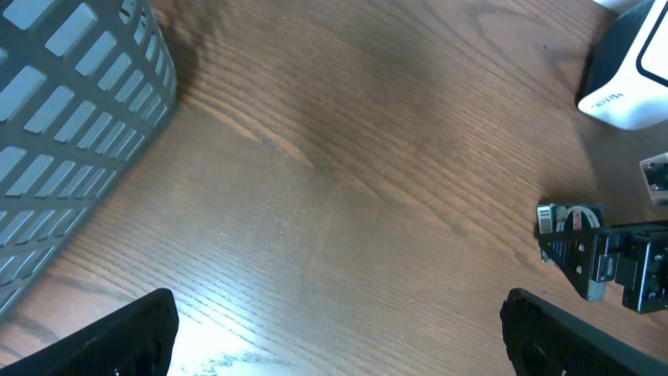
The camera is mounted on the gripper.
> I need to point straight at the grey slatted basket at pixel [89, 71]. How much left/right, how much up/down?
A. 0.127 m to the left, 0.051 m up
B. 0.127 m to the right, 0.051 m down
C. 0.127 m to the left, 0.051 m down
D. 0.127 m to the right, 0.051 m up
A
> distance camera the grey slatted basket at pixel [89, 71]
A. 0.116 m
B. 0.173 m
B
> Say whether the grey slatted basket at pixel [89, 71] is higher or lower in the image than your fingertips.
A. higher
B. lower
A
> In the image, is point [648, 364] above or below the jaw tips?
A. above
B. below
B
